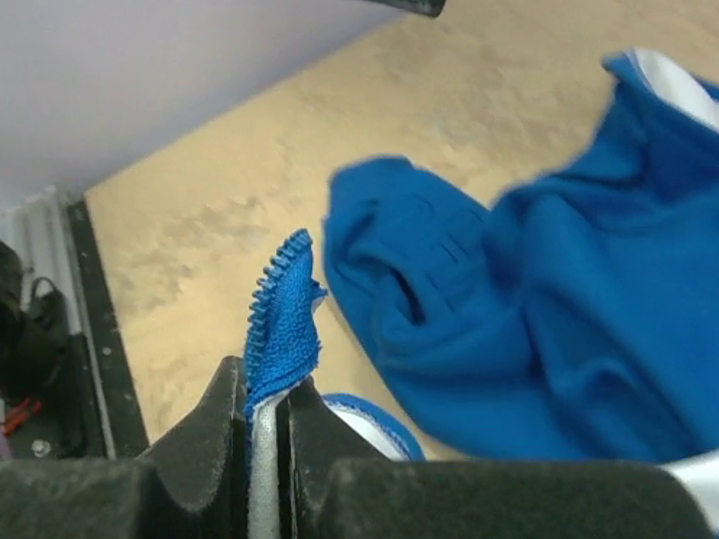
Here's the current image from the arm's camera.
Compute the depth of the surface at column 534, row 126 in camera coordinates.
Seen from the camera, the surface at column 534, row 126 lies at a depth of 59 cm.
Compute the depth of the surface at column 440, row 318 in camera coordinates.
Seen from the camera, the surface at column 440, row 318 lies at a depth of 43 cm.
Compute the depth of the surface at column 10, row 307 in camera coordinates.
Seen from the camera, the surface at column 10, row 307 lies at a depth of 47 cm.
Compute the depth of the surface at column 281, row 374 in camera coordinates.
Seen from the camera, the surface at column 281, row 374 lies at a depth of 11 cm.
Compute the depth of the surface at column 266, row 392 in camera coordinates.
Seen from the camera, the surface at column 266, row 392 lies at a depth of 11 cm.
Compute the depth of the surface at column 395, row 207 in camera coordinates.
Seen from the camera, the surface at column 395, row 207 lies at a depth of 52 cm.
